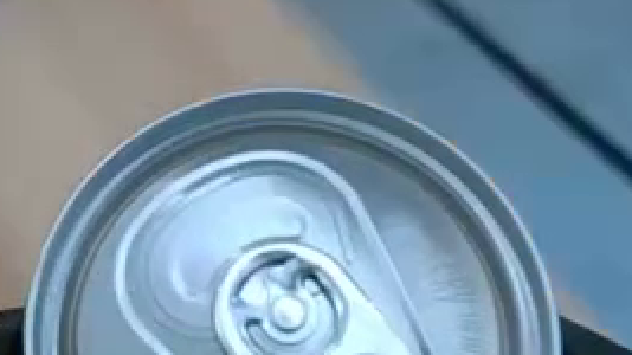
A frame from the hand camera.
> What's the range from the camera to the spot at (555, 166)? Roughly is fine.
68 inches from the camera.
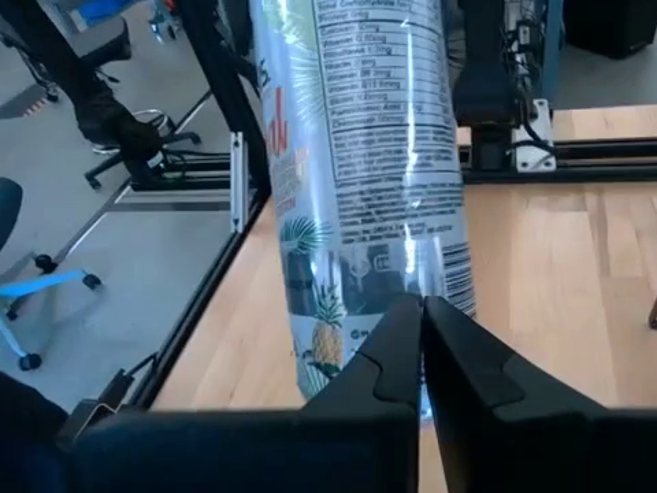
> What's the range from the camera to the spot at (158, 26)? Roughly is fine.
186 inches from the camera.
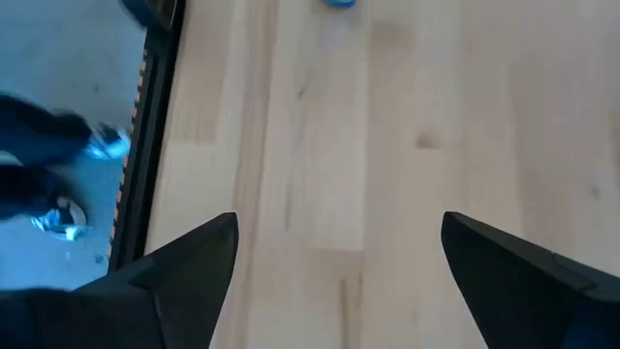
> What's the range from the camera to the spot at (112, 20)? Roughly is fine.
48 inches from the camera.
